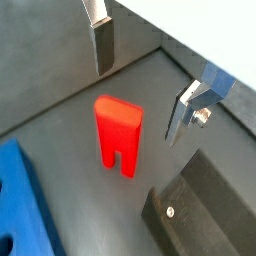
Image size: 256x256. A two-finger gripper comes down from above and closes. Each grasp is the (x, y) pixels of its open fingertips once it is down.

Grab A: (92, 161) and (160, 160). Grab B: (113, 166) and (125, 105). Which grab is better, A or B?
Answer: B

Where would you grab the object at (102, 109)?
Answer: [[87, 134], [149, 132]]

